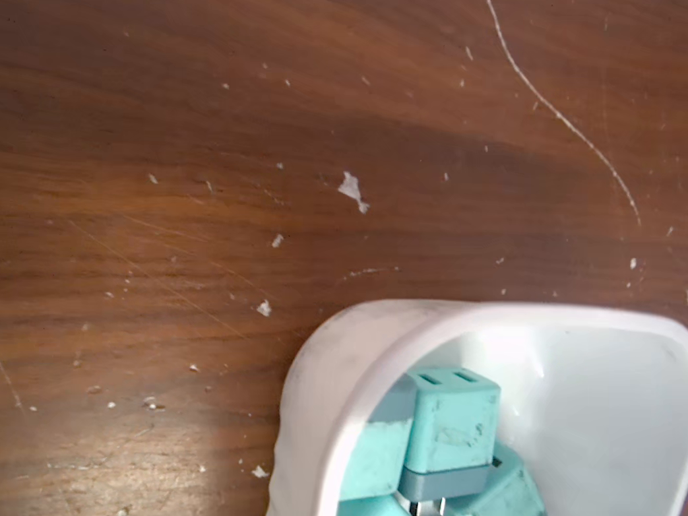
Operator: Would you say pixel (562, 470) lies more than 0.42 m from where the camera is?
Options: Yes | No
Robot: No
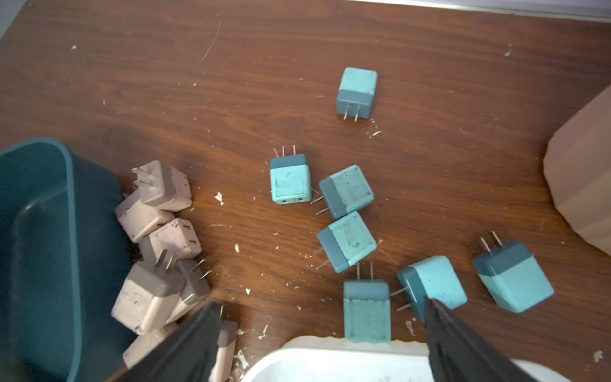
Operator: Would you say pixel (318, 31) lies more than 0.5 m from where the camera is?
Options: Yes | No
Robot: No
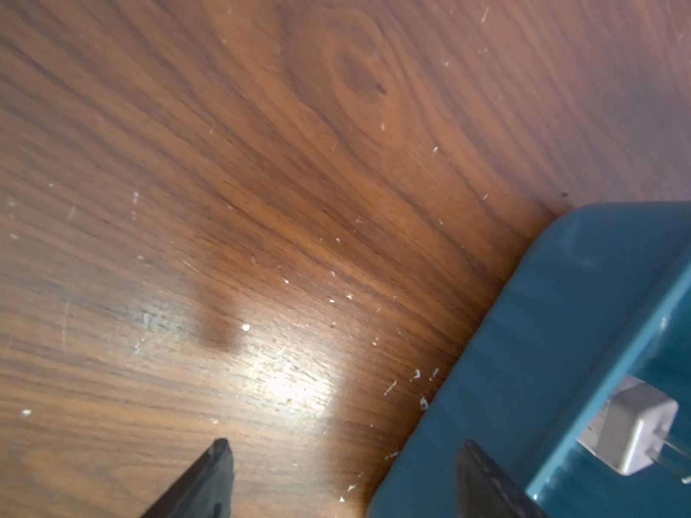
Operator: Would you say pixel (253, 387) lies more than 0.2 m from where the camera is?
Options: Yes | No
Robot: No
